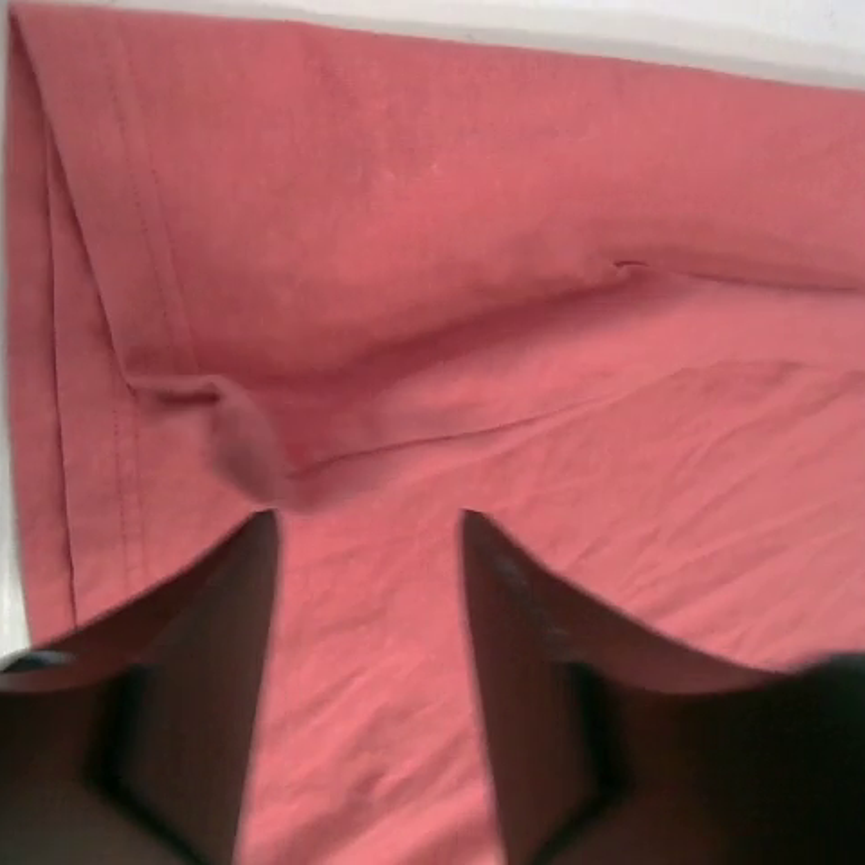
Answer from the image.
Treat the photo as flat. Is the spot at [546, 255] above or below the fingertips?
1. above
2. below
1.
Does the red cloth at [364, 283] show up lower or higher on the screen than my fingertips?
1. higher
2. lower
1.
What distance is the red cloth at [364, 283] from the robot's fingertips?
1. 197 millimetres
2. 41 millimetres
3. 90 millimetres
3.
